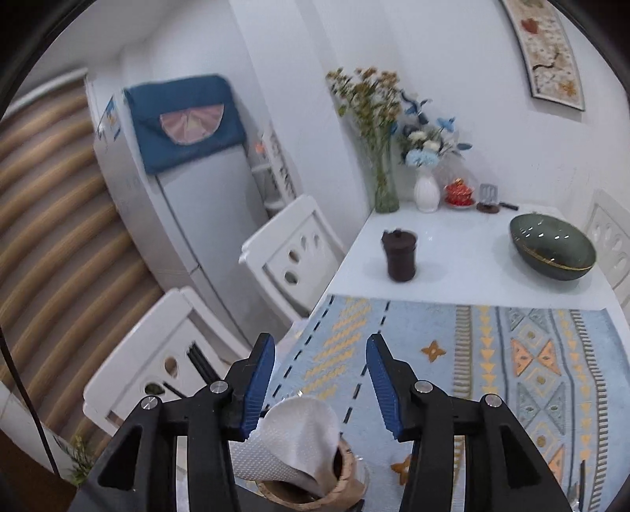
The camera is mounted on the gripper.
The white paddles located at <295, 445> are at a depth of 14.9 centimetres.
The distance from the camera to the spot at pixel <432, 342> is 37.8 centimetres.
Judging by eye, the holder located at <350, 480> is 15.0 centimetres from the camera.
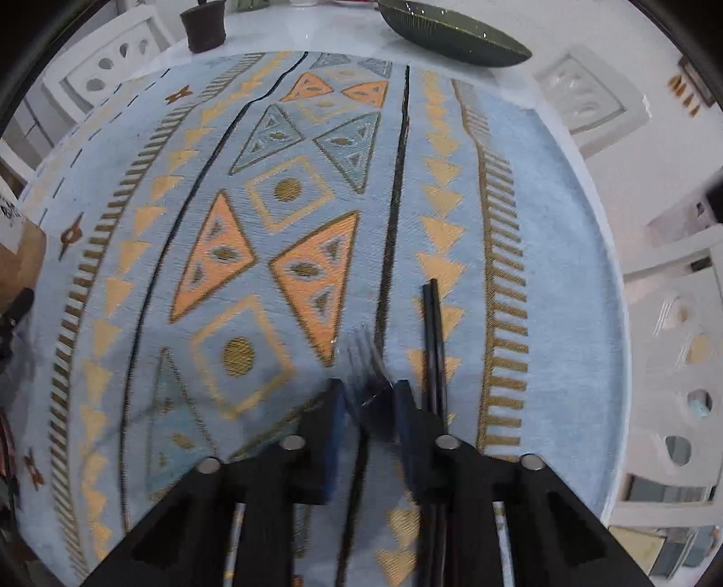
The black chopsticks located at <432, 325> are at a depth of 13.9 centimetres.
The distance from the camera to the blurred silver metal fork located at <366, 361> is 13.1 centimetres.
Judging by eye, the spot at pixel <523, 114> is 24.3 centimetres from the camera.
